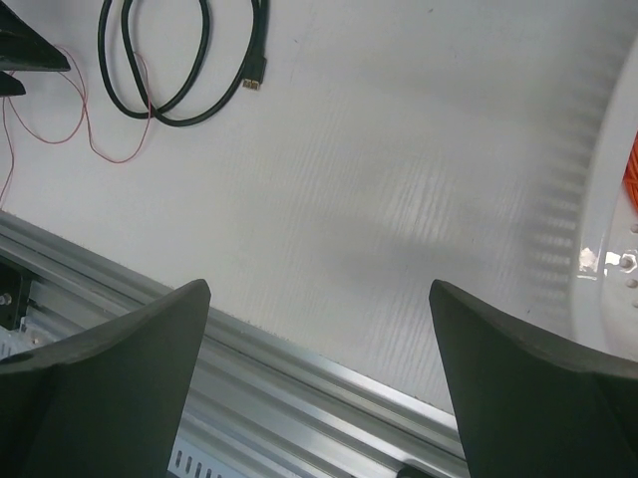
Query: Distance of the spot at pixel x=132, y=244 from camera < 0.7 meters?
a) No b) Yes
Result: b
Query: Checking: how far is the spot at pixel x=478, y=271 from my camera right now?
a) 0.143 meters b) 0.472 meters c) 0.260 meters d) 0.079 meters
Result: c
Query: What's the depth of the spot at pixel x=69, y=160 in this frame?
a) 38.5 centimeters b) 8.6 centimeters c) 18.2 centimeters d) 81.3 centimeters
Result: a
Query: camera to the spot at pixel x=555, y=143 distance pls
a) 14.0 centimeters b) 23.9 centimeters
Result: b
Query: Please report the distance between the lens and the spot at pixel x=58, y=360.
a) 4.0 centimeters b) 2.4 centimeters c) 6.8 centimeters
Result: c
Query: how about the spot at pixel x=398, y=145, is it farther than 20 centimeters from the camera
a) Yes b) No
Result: a
